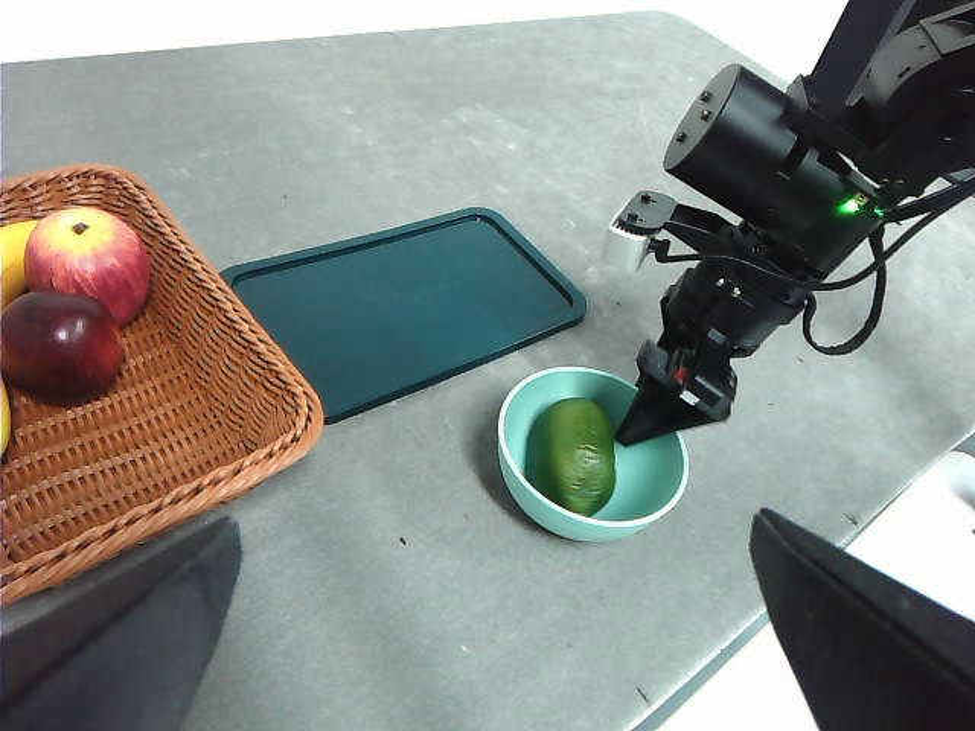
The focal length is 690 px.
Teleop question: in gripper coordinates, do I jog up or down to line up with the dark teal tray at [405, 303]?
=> down
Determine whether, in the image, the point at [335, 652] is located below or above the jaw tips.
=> Below.
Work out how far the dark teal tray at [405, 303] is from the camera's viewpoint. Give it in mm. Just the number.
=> 553
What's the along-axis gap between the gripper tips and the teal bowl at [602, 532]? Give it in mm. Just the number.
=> 237
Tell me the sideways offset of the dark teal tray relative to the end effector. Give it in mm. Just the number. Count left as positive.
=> +76
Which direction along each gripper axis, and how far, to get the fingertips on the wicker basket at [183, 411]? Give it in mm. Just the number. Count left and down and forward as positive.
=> +197, +107, +289
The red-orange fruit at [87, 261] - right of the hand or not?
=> No.
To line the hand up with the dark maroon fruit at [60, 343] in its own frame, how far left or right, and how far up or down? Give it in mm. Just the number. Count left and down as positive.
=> +242, +51
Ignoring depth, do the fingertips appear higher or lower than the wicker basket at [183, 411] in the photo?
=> Lower.
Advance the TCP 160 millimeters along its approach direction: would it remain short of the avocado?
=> Yes.
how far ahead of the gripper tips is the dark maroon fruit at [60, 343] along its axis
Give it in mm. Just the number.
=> 256
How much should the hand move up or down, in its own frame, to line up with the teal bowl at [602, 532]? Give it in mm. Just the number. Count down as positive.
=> +160
